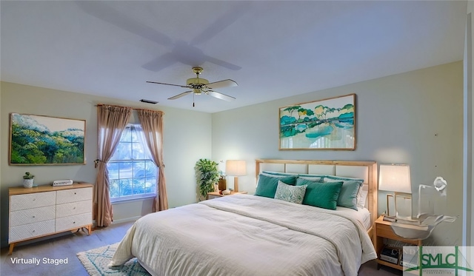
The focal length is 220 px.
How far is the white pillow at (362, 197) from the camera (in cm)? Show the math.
Endpoints: (363, 184), (362, 207)
Actual size ≈ 33.7 cm
Size in the image = √((363 - 362)² + (207 - 184)²) = 23 px
Distance = focal length · actual size / size in the image = 220 · 33.7 / 23 = 322.3 cm
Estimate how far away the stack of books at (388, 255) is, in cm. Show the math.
Endpoints: (380, 252), (399, 258)
Actual size ≈ 24.7 cm
Size in the image = √((399 - 380)² + (258 - 252)²) = 20 px
Distance = focal length · actual size / size in the image = 220 · 24.7 / 20 = 271.7 cm
